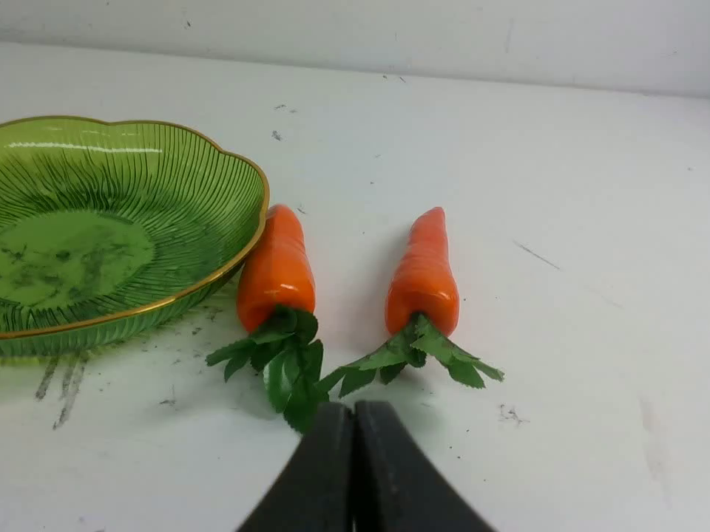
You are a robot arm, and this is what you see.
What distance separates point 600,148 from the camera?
0.606 m
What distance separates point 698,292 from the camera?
0.431 m
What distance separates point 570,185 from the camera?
0.544 m
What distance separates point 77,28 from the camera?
0.741 m
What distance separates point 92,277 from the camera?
0.394 m
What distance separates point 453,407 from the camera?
0.332 m
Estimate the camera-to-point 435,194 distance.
0.516 m
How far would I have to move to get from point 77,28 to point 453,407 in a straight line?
0.637 m
